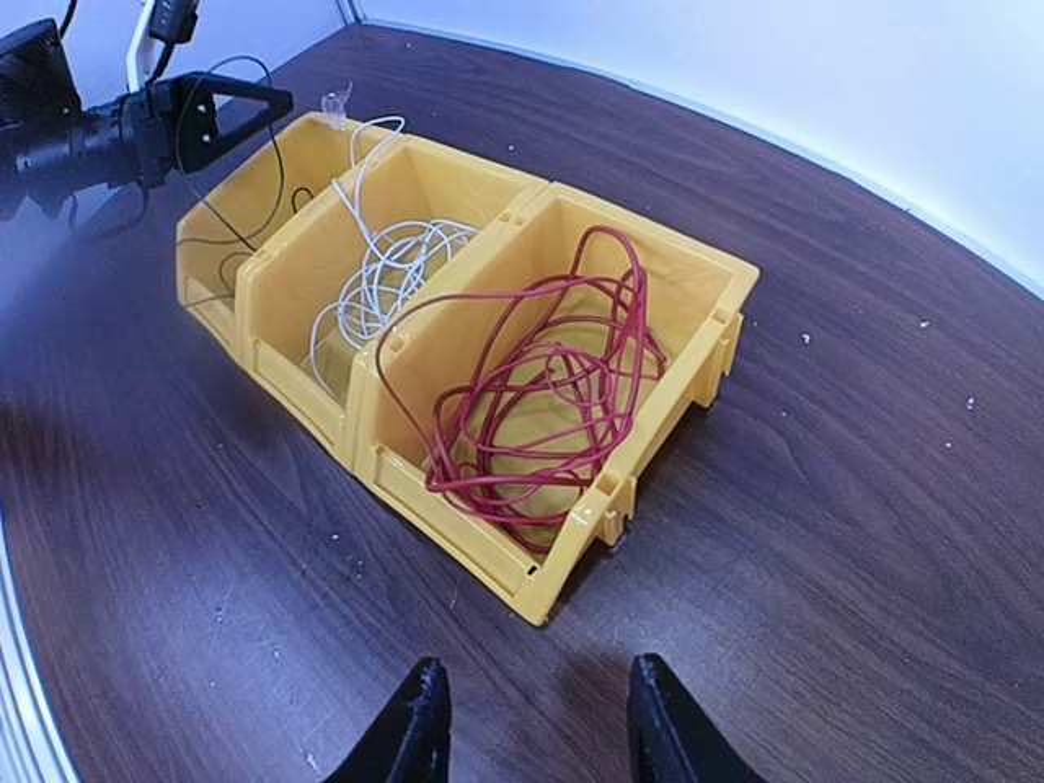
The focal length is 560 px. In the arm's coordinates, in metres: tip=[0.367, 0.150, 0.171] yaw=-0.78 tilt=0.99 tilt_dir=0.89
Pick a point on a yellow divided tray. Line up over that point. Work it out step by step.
Yellow divided tray: pixel (530, 221)
Going straight down, the gripper lands at: (591, 694)
Offset right in the image ~ -0.012 m
Offset up in the image ~ 0.211 m
Image right, in the arm's axes = (cos(yaw), sin(yaw)) = (cos(-0.78), sin(-0.78)) = (0.711, -0.703)
Image up, in the arm's axes = (-sin(yaw), cos(yaw)) = (0.703, 0.711)
Move = offset right * image right + offset up * image up = -0.012 * (0.711, -0.703) + 0.211 * (0.703, 0.711) = (0.140, 0.158) m
Goal = tip + move = (0.367, 0.150) + (0.140, 0.158) = (0.507, 0.308) m
Distance to move = sqrt(0.140**2 + 0.158**2) = 0.211 m
Lined up to begin with (within 0.02 m)? 0.211 >= 0.02, so no
